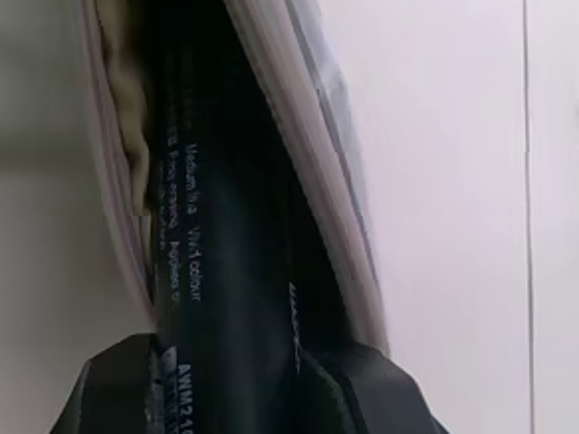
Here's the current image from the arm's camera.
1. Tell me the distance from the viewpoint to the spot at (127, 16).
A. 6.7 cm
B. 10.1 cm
B
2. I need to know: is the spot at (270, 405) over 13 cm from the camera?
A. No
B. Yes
A
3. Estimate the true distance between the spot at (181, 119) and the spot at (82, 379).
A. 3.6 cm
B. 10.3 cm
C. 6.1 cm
A
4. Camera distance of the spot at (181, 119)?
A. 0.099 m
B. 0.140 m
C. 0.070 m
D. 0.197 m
A
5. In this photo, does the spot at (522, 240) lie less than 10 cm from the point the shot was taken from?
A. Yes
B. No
B
